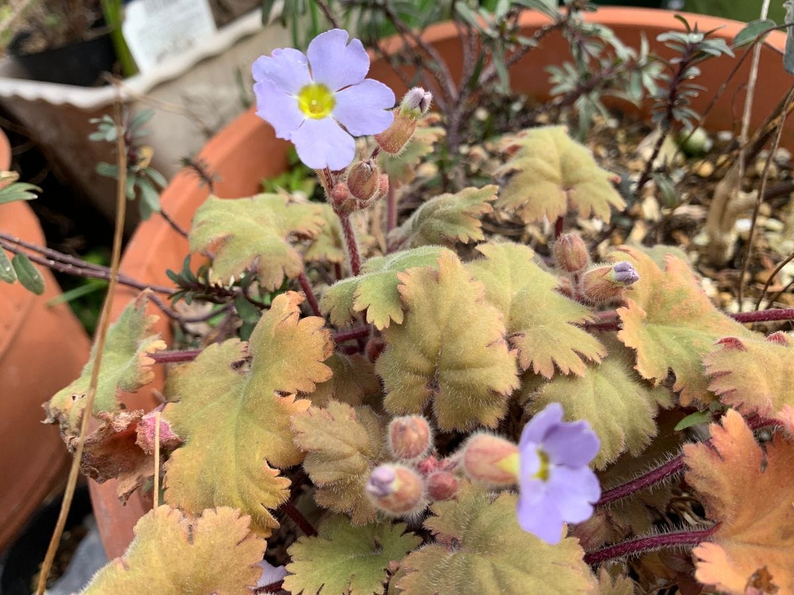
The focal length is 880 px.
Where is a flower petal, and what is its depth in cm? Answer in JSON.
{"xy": [539, 516], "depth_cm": 13.7}
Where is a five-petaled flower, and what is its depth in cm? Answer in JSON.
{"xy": [322, 98], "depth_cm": 18.3}
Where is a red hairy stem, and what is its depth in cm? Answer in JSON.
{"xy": [650, 545], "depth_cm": 17.6}
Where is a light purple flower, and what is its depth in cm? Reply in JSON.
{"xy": [556, 473], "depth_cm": 14.2}
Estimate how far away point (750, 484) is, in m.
0.168
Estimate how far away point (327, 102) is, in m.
0.183
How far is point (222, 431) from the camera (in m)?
0.184
